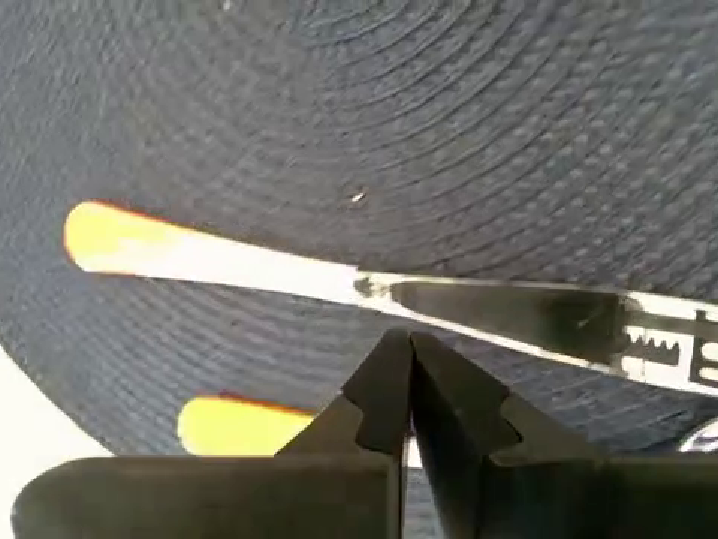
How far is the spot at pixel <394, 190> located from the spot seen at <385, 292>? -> 2.6 centimetres
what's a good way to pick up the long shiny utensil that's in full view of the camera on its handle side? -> grip it by the handle, across its narrow width
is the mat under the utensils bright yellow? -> no, it's dark bluish grey
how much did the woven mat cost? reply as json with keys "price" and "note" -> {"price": null, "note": "can't tell the price from a photo"}
